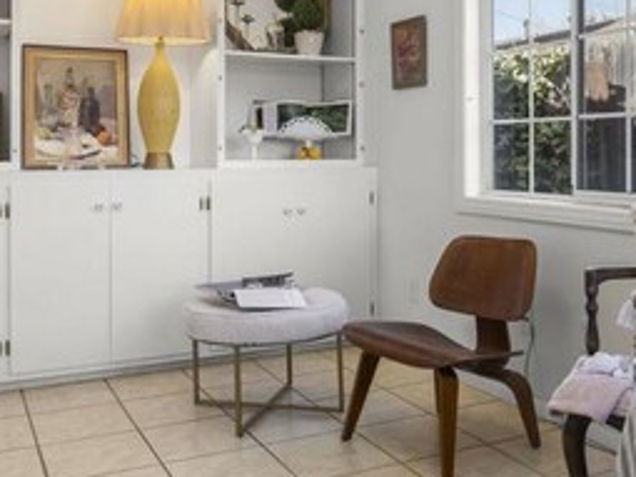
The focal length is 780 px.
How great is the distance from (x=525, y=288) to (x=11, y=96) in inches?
93.6

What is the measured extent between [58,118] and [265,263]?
125 cm

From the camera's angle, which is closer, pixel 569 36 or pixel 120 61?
pixel 569 36

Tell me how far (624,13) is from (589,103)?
1.20 ft

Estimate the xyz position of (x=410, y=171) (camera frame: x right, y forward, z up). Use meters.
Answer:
(0.46, 3.87, 0.35)

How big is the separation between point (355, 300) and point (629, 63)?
6.30ft

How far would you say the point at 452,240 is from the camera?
330 centimetres

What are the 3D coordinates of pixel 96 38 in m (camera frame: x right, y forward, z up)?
(-1.16, 3.97, 1.05)

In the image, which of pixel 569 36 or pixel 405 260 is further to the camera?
pixel 405 260

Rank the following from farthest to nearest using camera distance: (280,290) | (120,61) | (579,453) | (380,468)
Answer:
1. (120,61)
2. (280,290)
3. (380,468)
4. (579,453)

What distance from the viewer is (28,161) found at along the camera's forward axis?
145 inches

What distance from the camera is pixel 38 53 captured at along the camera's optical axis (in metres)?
3.77

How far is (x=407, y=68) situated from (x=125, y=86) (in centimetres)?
146

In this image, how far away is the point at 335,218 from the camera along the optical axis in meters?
4.05

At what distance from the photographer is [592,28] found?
2.92 meters

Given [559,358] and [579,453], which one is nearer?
[579,453]

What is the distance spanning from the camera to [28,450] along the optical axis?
285 centimetres

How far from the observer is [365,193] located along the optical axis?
411 cm

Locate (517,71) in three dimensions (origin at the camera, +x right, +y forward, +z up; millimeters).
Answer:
(871, 3328, 734)

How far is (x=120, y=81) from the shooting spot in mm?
3972

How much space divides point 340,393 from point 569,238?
1.10 m

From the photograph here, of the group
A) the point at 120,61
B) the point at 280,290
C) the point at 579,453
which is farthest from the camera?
the point at 120,61

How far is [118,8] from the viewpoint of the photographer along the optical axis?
402 centimetres
